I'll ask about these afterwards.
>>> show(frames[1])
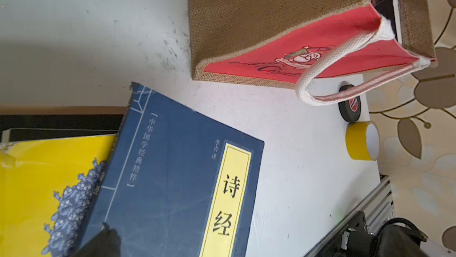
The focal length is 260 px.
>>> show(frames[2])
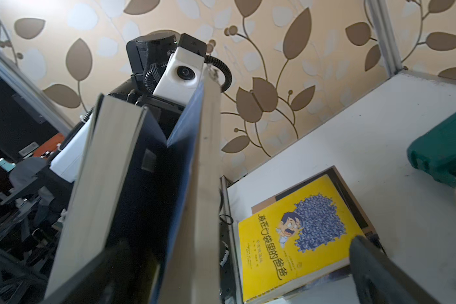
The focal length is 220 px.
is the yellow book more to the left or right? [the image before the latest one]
left
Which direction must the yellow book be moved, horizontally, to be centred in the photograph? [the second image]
left
